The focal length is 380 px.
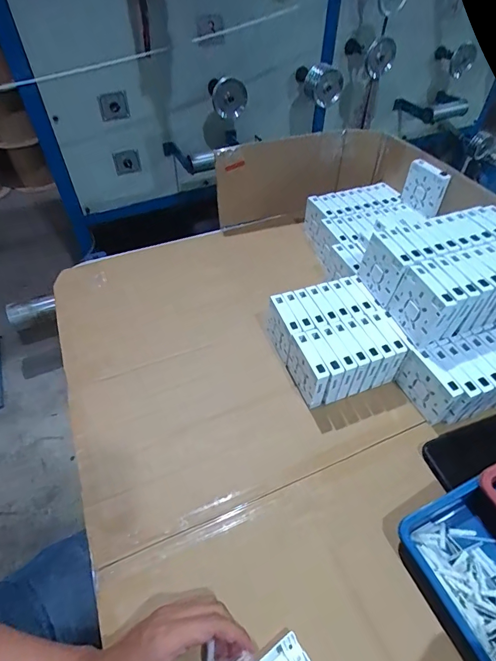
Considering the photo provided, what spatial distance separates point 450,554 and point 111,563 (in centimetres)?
39.8

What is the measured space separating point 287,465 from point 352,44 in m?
1.644

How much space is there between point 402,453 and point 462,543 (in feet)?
0.405

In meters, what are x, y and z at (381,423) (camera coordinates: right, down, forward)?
(0.201, 0.139, 0.568)

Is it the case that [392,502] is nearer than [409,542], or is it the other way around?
[409,542]

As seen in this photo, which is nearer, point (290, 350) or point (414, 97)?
point (290, 350)

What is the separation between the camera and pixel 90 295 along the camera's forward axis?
852 millimetres

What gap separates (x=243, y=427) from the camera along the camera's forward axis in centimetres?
58.0

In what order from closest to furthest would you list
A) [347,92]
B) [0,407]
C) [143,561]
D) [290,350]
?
1. [143,561]
2. [290,350]
3. [0,407]
4. [347,92]

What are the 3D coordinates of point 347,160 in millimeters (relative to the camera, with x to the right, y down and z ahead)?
(232, -396, 878)

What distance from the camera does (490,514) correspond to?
0.454m

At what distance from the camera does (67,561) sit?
482 mm

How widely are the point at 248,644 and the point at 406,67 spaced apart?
1.862 metres

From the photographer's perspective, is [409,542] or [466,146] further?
[466,146]

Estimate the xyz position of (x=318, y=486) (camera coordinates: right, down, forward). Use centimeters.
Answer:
(9.5, 21.0, 50.9)

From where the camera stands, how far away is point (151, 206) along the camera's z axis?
151.4 cm

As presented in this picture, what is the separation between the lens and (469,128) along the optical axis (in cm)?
190.3

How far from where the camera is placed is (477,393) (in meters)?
0.505

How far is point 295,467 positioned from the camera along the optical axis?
20.73 inches

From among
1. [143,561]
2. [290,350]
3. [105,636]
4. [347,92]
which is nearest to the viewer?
[105,636]

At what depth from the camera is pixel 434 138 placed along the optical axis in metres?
2.010

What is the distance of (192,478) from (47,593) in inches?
7.93

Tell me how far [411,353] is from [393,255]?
0.488ft
